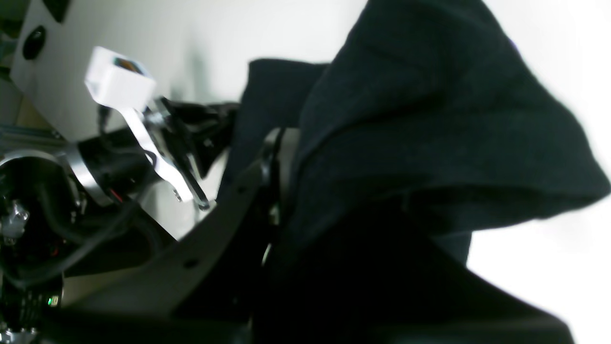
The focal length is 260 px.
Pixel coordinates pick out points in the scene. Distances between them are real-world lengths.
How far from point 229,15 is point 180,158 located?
210 mm

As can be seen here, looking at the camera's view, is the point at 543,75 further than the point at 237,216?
Yes

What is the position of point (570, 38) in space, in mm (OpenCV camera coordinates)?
(183, -93, 178)

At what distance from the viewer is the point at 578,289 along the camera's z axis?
171 millimetres

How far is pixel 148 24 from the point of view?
0.405 m

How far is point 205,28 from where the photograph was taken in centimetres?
34.7

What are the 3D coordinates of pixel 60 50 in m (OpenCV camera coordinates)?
(-0.528, -0.262, 0.553)

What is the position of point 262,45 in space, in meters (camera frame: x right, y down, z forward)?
(-0.051, -0.146, 0.301)

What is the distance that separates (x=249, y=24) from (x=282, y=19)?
48 millimetres

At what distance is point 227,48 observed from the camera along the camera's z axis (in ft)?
1.069

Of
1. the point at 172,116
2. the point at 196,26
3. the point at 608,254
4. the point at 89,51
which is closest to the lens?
the point at 608,254

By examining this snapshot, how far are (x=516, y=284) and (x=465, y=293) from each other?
188 mm

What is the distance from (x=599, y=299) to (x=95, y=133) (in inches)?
26.31

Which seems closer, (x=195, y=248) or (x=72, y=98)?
(x=195, y=248)

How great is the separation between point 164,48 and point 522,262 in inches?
18.98

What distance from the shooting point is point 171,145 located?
0.227 metres

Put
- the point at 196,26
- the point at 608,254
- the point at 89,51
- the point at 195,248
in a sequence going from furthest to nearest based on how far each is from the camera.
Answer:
the point at 89,51
the point at 196,26
the point at 608,254
the point at 195,248

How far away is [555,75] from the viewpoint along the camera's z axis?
18.1 centimetres

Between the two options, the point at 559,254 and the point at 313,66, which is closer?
the point at 559,254

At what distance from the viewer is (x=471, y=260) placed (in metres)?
0.200

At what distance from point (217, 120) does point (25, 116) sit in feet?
2.376

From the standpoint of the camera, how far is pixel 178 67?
1.207 feet

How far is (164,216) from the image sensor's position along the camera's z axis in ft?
1.206
